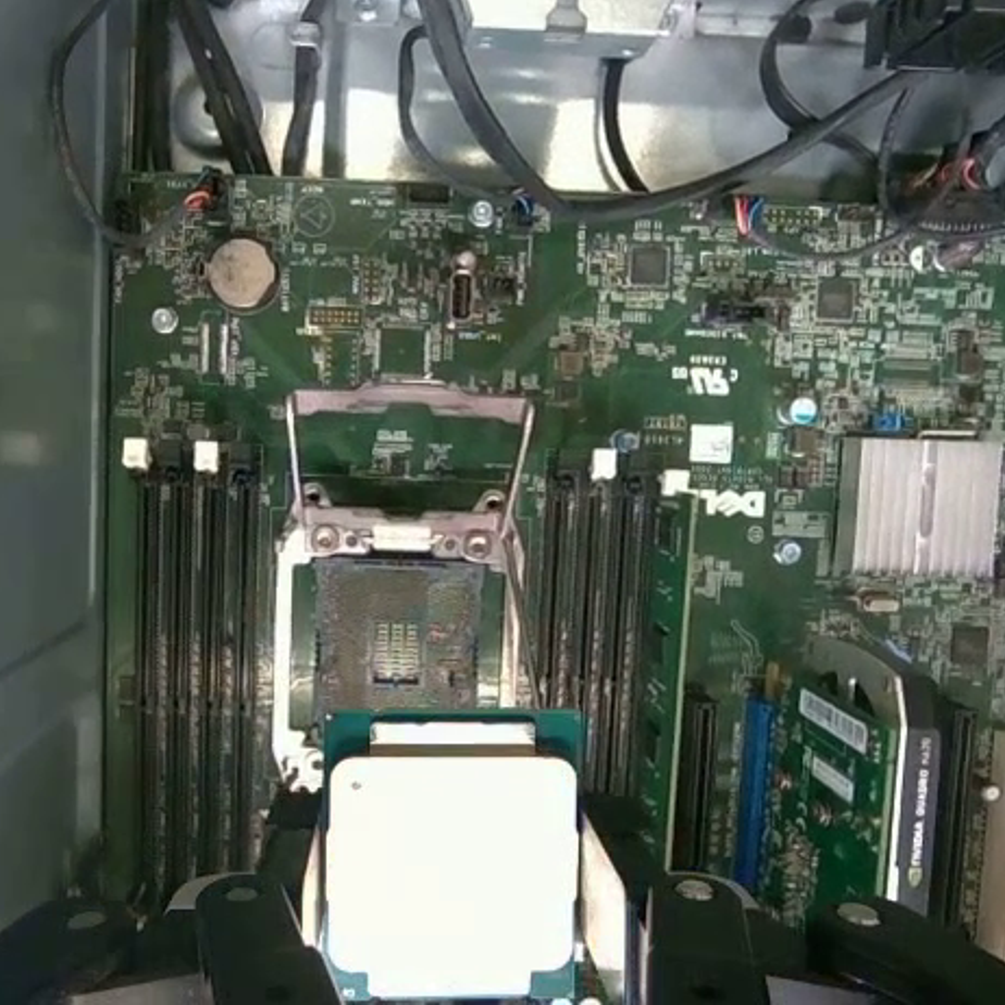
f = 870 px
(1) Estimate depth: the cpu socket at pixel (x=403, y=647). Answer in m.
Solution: 0.267
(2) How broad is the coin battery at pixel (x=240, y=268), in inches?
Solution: 0.8
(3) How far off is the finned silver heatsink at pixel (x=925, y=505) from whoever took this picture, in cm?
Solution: 25.9
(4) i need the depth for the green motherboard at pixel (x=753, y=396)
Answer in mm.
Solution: 267
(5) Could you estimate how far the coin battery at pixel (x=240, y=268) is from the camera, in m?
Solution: 0.256
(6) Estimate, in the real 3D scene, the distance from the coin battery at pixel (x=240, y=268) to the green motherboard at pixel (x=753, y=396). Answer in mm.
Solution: 162
